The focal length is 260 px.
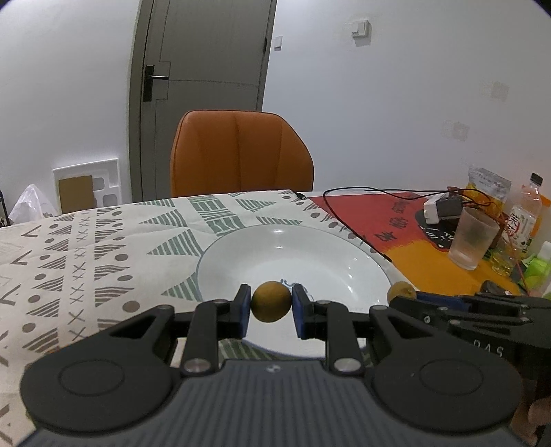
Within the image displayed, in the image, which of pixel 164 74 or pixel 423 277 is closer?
pixel 423 277

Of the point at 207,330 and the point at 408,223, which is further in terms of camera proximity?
the point at 408,223

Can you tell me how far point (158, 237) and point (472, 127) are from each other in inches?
33.84

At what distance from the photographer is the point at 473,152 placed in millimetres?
574

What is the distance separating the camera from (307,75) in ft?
3.88

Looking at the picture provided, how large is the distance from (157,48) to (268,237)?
1509 mm

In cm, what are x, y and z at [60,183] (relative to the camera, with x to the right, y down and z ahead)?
(-129.7, -28.2, 113.6)

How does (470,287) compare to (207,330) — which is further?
(470,287)

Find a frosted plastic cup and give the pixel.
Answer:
[472, 239]

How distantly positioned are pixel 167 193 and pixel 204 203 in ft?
4.26

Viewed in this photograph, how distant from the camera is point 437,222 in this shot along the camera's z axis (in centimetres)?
52.8

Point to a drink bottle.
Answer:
(525, 213)

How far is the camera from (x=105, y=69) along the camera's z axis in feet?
3.37

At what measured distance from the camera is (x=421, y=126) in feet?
2.37

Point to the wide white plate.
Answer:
[344, 261]

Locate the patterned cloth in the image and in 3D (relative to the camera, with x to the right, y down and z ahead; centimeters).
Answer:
(103,261), at (-21.6, 4.1, 27.4)

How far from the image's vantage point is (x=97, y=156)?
4.122 feet

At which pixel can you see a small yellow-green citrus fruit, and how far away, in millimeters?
(271,302), 133 millimeters

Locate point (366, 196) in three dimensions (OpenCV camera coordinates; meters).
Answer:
(0.246, -0.089, 0.643)

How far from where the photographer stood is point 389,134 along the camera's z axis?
2.815 ft

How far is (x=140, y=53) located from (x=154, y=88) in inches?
10.05

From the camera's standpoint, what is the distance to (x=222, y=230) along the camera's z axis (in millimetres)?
378
